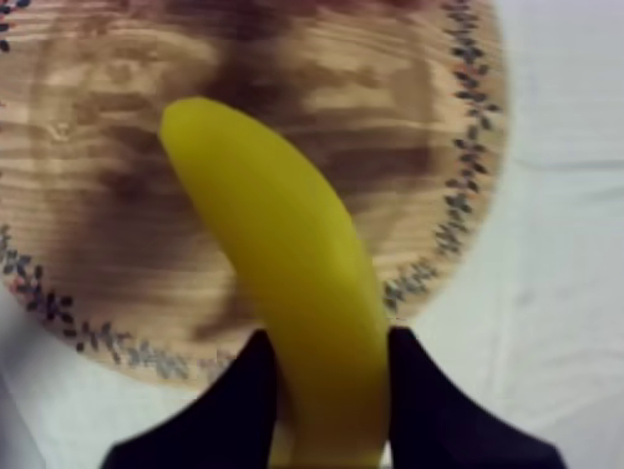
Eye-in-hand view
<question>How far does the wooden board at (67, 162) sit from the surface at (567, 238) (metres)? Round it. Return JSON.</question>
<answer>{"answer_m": 0.31}</answer>
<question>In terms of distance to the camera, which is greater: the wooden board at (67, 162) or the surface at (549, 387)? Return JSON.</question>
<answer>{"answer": "surface at (549, 387)"}</answer>
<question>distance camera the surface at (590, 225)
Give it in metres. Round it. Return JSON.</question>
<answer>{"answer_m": 0.30}</answer>
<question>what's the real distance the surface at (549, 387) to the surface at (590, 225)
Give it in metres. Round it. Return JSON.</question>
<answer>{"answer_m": 0.14}</answer>
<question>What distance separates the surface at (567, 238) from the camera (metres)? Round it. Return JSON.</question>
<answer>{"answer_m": 0.30}</answer>
